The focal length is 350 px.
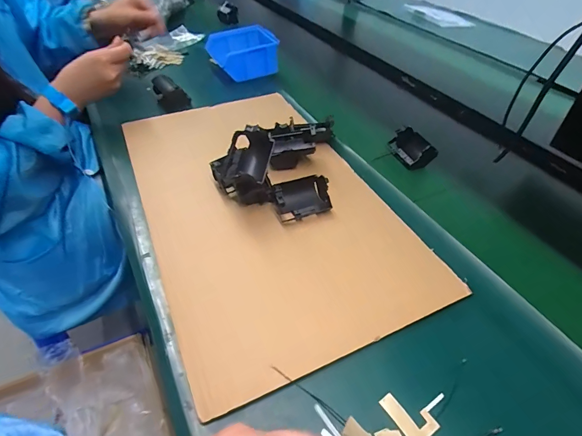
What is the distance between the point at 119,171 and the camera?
0.524 metres

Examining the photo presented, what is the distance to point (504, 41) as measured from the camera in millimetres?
1179

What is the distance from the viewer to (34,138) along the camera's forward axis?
53.3 cm

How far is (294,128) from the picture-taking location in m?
0.561

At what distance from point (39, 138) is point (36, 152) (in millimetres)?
23

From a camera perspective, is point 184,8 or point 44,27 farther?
point 184,8

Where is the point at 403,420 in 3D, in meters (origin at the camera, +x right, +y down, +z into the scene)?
(0.094, 0.169, 0.288)

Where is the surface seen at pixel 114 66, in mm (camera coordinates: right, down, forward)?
(-286, -247, 562)

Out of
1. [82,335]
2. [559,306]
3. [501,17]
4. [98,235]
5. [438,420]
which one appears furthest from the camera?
[501,17]

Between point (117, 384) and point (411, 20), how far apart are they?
4.830 ft

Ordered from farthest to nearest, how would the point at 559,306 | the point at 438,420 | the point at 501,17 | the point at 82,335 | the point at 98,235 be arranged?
the point at 501,17 → the point at 82,335 → the point at 98,235 → the point at 559,306 → the point at 438,420

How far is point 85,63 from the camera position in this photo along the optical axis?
1.772 ft

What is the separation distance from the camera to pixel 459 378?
31.6 centimetres

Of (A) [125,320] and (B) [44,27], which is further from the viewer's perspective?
(A) [125,320]

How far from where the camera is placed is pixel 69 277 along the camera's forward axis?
707mm

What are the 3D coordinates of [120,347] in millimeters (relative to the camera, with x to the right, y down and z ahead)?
(-392, 298, 796)

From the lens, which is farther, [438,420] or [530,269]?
[530,269]

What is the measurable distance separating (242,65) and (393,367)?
633 millimetres

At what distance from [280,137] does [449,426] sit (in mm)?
414

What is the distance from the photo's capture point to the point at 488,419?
0.292 m

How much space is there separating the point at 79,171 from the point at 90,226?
0.112 metres

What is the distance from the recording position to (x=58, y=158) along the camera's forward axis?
0.583 meters

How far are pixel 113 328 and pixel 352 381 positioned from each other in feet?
3.139
